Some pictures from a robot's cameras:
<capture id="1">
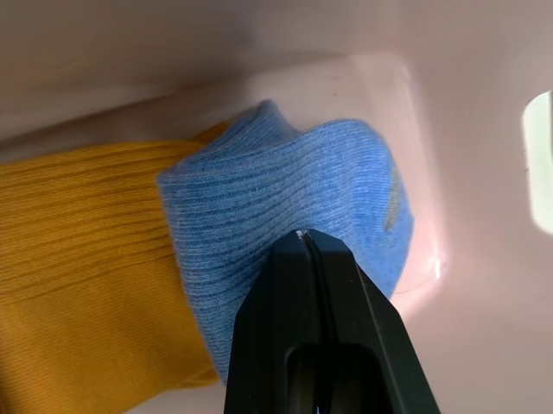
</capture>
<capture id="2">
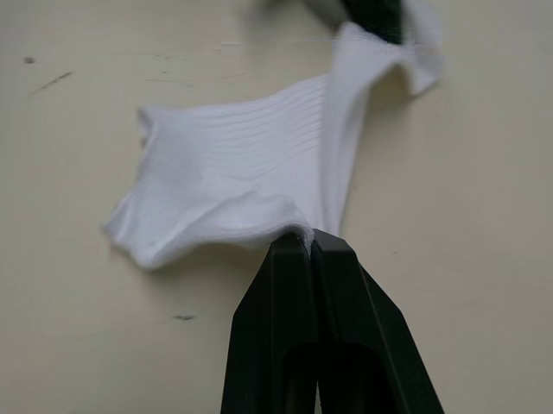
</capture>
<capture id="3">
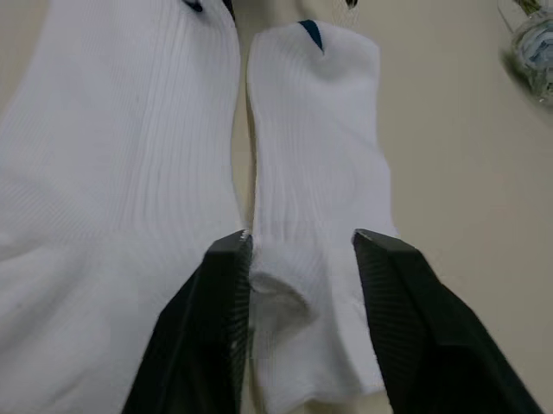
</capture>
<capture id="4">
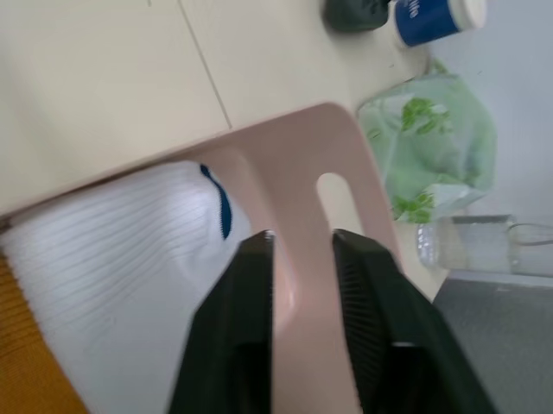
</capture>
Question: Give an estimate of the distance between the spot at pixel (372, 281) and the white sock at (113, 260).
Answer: 10.7 centimeters.

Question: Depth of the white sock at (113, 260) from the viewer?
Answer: 13.5 centimeters.

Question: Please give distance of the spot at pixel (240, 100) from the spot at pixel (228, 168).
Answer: 5.7 centimeters.

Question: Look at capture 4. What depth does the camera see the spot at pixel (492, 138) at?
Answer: 39.2 centimeters.

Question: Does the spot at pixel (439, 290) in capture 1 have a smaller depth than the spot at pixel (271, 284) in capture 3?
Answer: No.

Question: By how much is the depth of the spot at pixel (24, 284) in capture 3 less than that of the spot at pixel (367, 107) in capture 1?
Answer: 8.5 centimeters.

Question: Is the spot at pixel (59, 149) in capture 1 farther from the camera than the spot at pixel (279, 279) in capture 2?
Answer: Yes.

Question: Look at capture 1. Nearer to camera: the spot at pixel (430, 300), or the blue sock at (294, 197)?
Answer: The blue sock at (294, 197).

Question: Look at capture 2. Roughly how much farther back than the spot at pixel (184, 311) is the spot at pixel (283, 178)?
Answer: 2.3 centimeters.

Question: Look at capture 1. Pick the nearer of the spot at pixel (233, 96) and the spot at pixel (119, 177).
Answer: The spot at pixel (119, 177).

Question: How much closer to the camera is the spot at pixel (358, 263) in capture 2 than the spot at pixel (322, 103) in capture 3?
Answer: 10.6 centimeters.

